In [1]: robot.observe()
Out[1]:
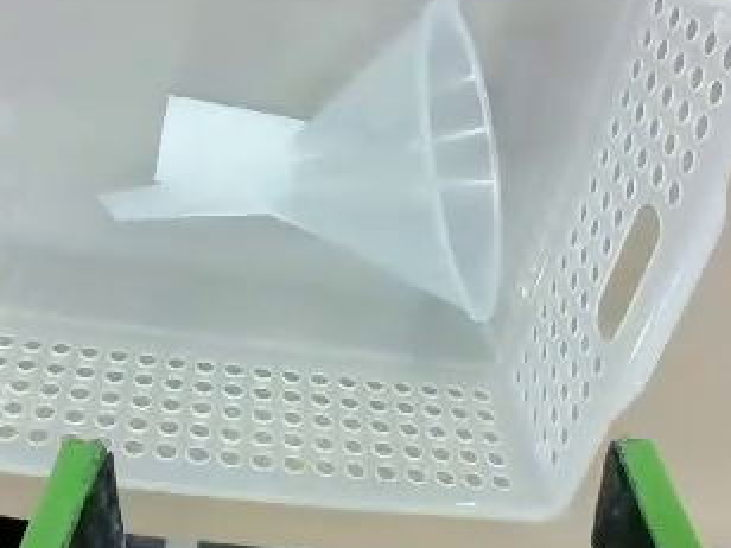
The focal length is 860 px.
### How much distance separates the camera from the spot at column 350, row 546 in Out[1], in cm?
44.2 cm

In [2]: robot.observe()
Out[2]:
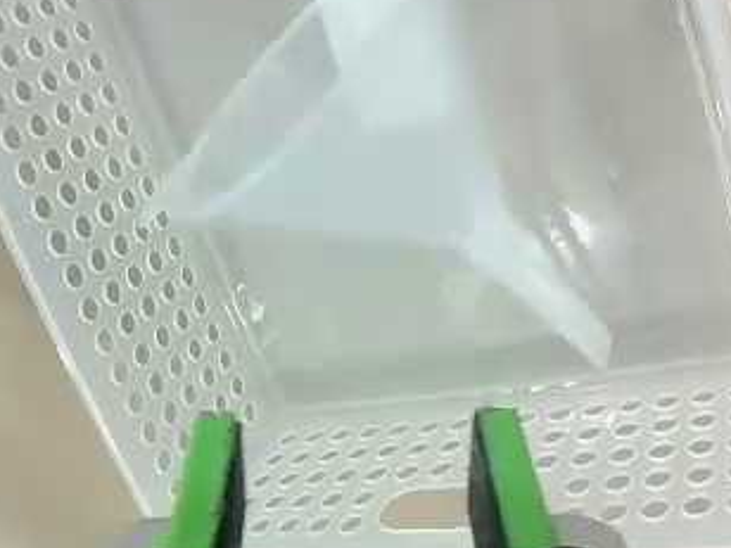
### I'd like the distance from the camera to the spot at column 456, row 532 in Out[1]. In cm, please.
44.2 cm

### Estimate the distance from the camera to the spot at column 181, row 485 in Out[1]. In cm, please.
29.8 cm

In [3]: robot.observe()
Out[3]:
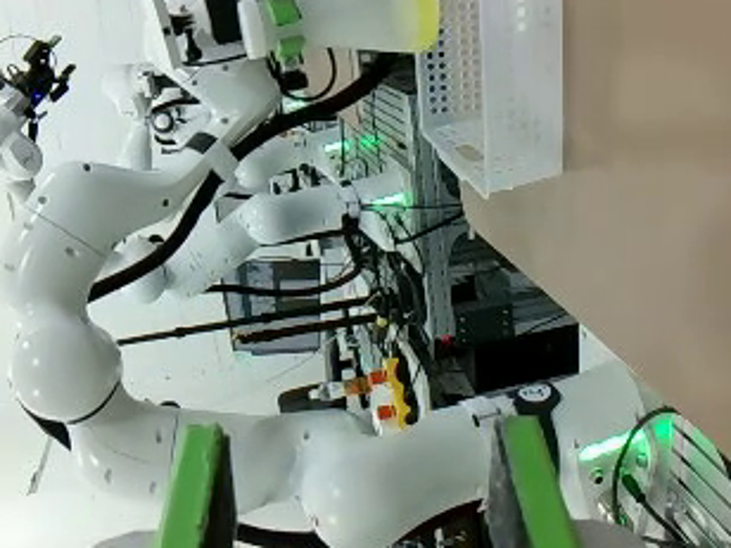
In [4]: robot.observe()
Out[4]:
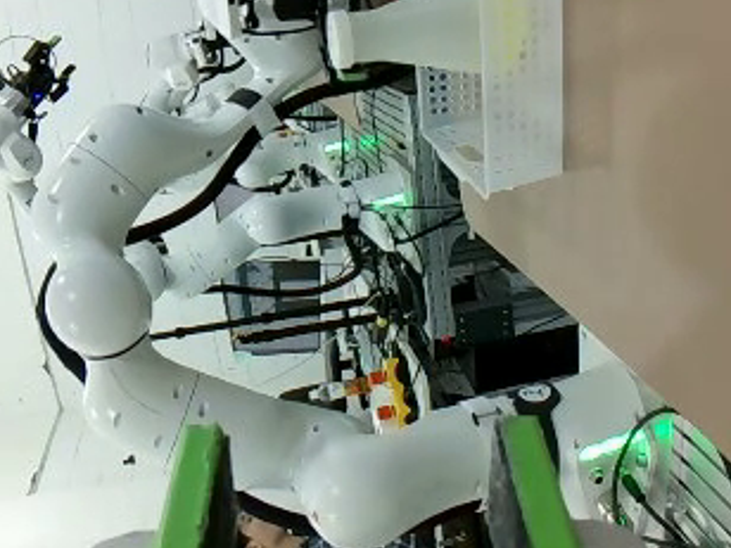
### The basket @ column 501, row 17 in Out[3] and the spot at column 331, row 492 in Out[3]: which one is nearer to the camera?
the basket @ column 501, row 17 in Out[3]

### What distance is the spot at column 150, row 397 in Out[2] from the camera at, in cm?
28.8 cm

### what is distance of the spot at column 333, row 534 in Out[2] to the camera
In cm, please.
26.7 cm

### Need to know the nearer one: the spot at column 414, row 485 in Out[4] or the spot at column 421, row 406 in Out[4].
the spot at column 414, row 485 in Out[4]

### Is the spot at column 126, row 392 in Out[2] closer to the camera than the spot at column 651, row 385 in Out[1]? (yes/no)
yes

